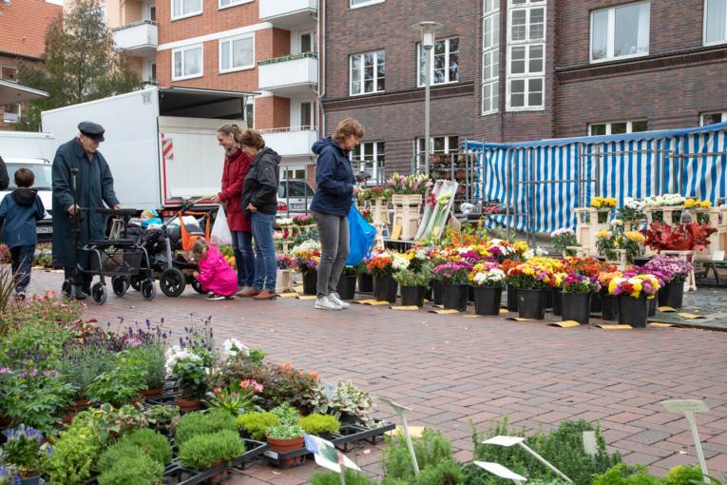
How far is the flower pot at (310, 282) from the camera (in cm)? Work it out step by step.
Edge pixels: (309, 270), (309, 295)
Real span ≈ 35.1 cm
Span in pixels = 295 − 270 = 25 px
Focal length ≈ 800 px
Depth = focal length × real span / span in pixels = 800 × 35.1 / 25 = 1123.2 cm
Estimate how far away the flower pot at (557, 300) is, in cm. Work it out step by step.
Edge pixels: (558, 288), (557, 315)
Real span ≈ 31.3 cm
Span in pixels = √((558 − 557)² + (315 − 288)²) = 27 px
Depth = focal length × real span / span in pixels = 800 × 31.3 / 27 = 927.4 cm
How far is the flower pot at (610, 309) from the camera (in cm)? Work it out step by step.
Edge pixels: (609, 295), (609, 321)
Real span ≈ 29.1 cm
Span in pixels = 321 − 295 = 26 px
Depth = focal length × real span / span in pixels = 800 × 29.1 / 26 = 895.4 cm
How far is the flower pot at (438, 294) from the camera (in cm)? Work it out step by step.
Edge pixels: (436, 280), (438, 305)
Real span ≈ 32.3 cm
Span in pixels = √((438 − 436)² + (305 − 280)²) = 25 px
Depth = focal length × real span / span in pixels = 800 × 32.3 / 25 = 1033.6 cm
